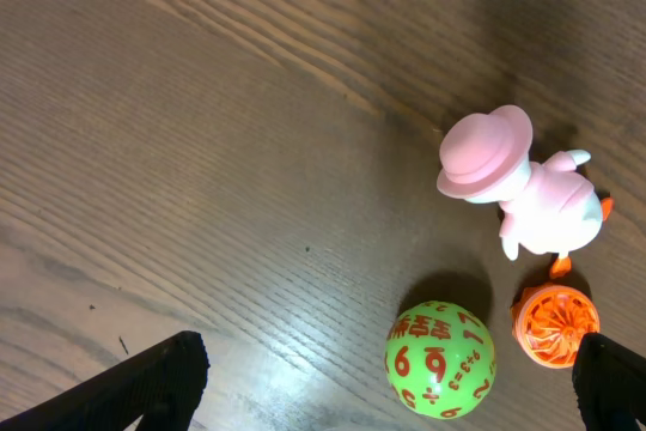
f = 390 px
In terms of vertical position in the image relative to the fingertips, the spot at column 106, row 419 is further down.
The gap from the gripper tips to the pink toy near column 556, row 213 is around 16.6 cm.
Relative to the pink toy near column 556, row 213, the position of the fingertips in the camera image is lower.
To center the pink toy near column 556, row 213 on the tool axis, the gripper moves 10.1 cm right and 2.5 cm down.
